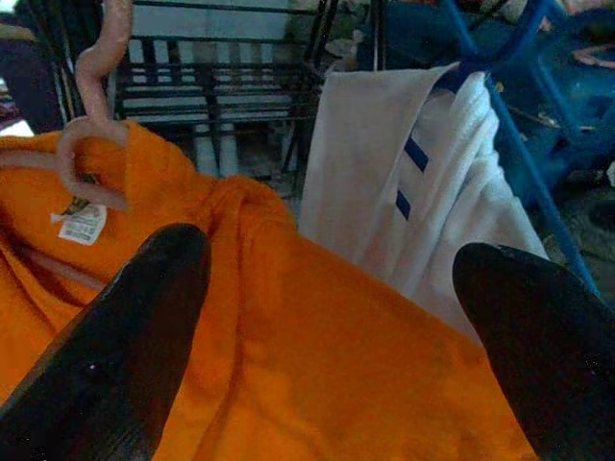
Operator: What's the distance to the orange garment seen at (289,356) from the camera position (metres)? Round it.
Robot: 0.14 m.
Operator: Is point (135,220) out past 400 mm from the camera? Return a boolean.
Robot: false
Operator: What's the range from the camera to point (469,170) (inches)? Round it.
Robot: Point (469,170) sits about 9 in away.
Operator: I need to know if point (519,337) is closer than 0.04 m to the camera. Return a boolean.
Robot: false
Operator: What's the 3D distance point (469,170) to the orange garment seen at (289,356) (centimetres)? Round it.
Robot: Close to 16 cm.
